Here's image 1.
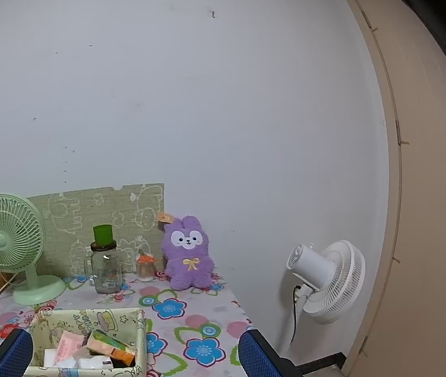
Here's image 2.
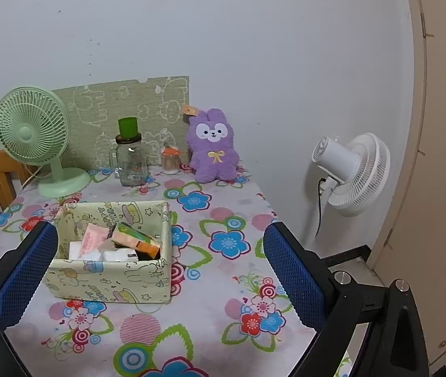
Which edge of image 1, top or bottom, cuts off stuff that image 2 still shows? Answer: Bottom.
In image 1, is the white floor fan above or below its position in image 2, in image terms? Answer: Below.
